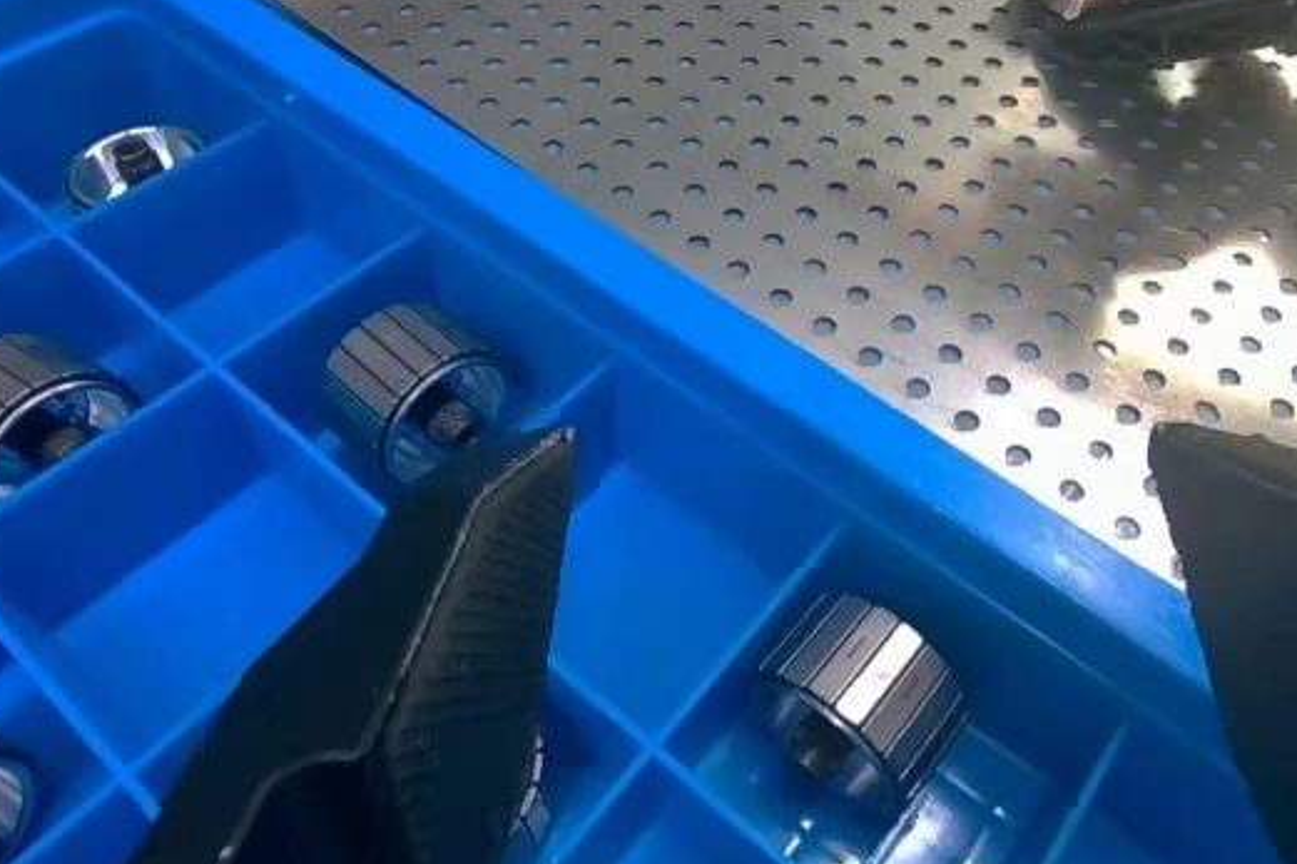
**I'd like to know the width of the metal roller at (862, 698). In millimeters, please. Leave out the unit.**
32

